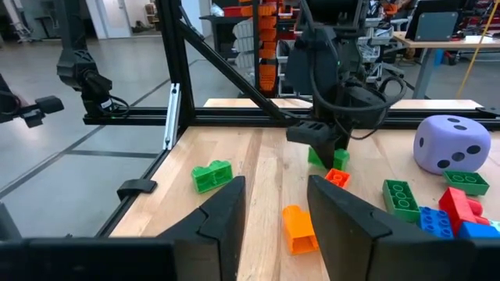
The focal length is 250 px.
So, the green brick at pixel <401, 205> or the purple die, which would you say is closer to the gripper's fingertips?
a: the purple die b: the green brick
b
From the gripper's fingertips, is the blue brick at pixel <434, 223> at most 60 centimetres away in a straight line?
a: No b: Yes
b
